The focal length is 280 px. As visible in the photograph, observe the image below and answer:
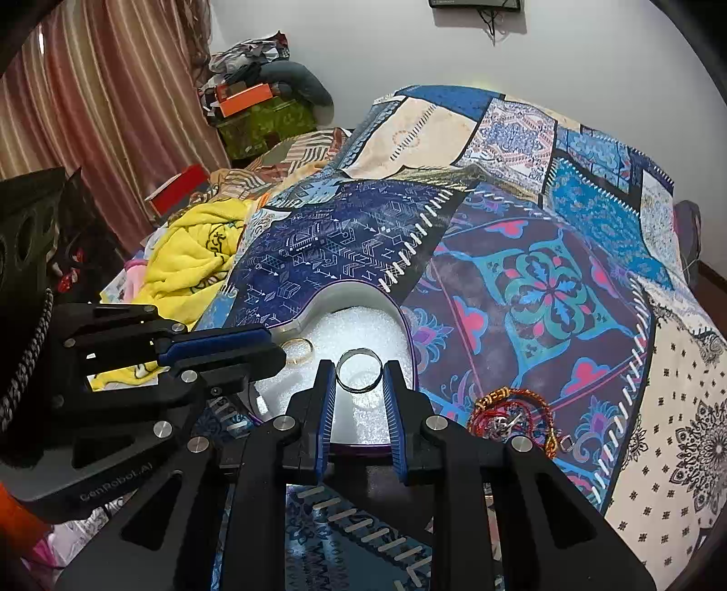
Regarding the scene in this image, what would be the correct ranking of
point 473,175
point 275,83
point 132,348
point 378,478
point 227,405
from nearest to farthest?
point 132,348 → point 378,478 → point 227,405 → point 473,175 → point 275,83

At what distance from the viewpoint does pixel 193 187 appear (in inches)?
38.96

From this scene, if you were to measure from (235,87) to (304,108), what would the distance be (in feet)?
1.485

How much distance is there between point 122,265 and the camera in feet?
4.086

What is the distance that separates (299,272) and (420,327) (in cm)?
10.8

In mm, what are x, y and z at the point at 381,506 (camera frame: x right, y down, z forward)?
(14, 105, 115)

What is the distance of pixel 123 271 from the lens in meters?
0.737

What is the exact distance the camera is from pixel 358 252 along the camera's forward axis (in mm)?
230

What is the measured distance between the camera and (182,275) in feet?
1.317

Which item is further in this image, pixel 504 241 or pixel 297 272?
pixel 297 272

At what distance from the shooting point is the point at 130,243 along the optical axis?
49.26 inches

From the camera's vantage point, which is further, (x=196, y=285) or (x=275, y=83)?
(x=275, y=83)

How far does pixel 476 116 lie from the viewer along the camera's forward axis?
475mm

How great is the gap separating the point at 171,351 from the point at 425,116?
601 millimetres

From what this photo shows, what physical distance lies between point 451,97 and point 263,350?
673 millimetres

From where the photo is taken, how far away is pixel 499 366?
15.4 centimetres

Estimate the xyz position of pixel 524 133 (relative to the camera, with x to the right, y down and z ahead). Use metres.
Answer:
(0.357, -0.352, 0.432)

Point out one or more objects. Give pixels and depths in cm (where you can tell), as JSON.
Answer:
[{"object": "gold ring", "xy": [299, 350]}, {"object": "box", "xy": [346, 289], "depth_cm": 16.9}, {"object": "yellow blanket", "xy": [191, 255], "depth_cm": 42.6}, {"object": "wider silver ring", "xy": [359, 368]}]
